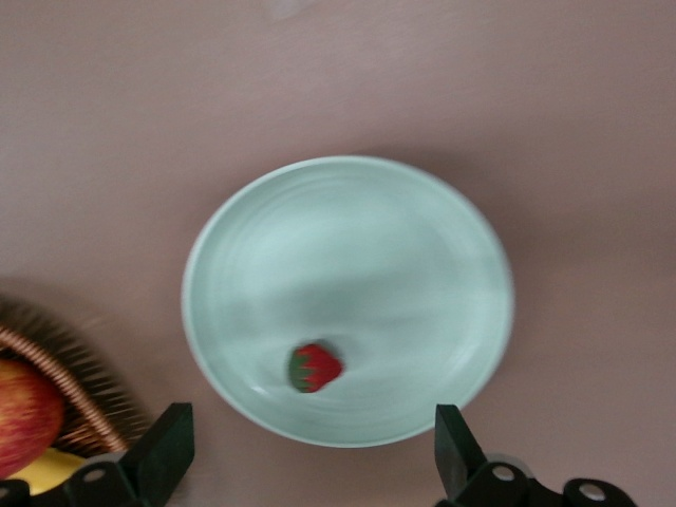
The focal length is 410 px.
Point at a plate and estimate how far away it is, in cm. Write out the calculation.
Pixel: (355, 254)
Endpoints: (182, 301), (512, 301)
Apparent span = 512 - 182 = 330 px
Actual span ≈ 20.0 cm
Depth = focal length × actual span / apparent span = 410 × 20.0 / 330 = 24.8 cm
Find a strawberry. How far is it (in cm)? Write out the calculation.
Pixel: (315, 367)
Endpoints: (291, 380), (330, 352)
Apparent span = √((330 - 291)² + (380 - 352)²) = 48 px
Actual span ≈ 3.1 cm
Depth = focal length × actual span / apparent span = 410 × 3.1 / 48 = 26.5 cm
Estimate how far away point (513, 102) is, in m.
0.229
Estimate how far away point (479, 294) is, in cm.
25.4
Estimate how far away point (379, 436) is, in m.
0.280
